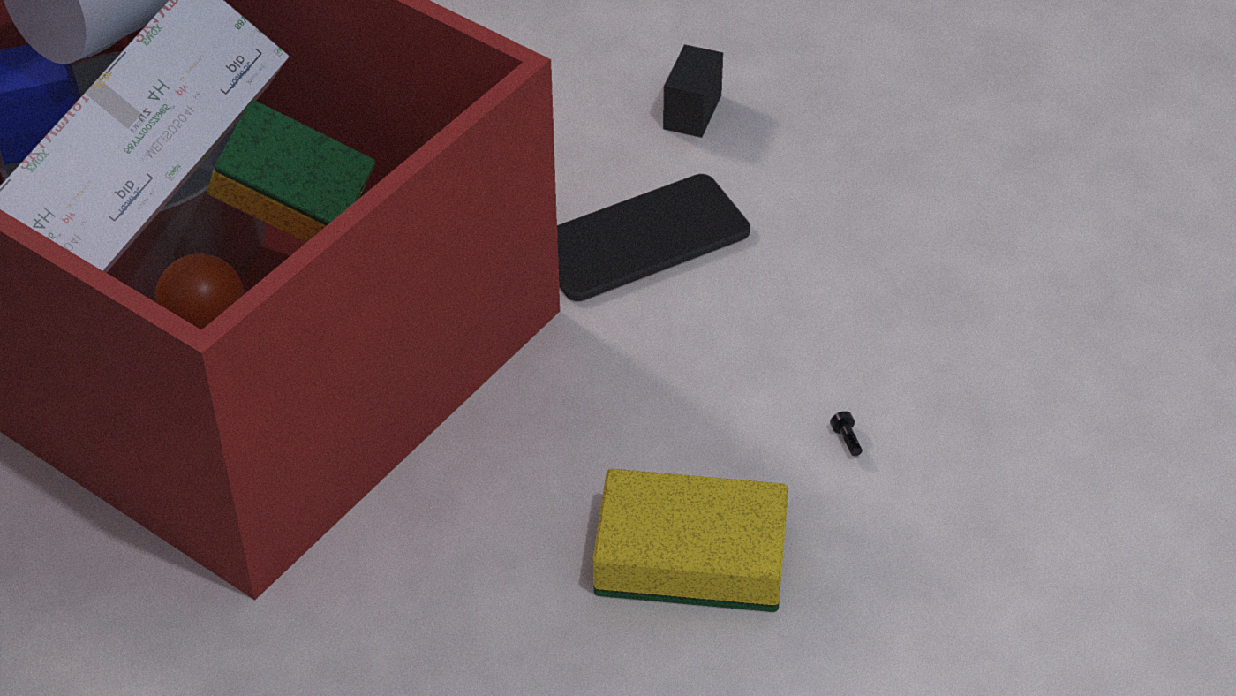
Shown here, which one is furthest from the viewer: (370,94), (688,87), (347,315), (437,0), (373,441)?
(437,0)

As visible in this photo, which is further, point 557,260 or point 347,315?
point 557,260

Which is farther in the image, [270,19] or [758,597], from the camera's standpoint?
[270,19]

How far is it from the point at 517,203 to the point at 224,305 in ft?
0.659

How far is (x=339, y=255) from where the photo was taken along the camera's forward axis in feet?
4.007

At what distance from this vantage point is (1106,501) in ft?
4.476

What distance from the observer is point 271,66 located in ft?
4.469

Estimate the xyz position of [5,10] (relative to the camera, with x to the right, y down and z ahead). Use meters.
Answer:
(-0.414, -0.228, 1.475)

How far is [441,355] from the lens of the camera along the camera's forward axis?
137.0cm

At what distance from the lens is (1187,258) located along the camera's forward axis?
151.0 centimetres

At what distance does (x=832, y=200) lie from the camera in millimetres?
1551

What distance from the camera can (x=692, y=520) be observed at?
4.297 ft

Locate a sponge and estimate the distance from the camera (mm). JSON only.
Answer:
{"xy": [690, 540], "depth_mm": 1300}

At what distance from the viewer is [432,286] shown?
132.2cm

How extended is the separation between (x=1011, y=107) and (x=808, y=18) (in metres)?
0.179

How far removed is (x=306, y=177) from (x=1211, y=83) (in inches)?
27.81

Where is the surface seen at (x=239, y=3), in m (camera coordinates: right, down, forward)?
(-0.255, -0.231, 1.469)

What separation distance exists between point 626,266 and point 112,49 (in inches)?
16.30
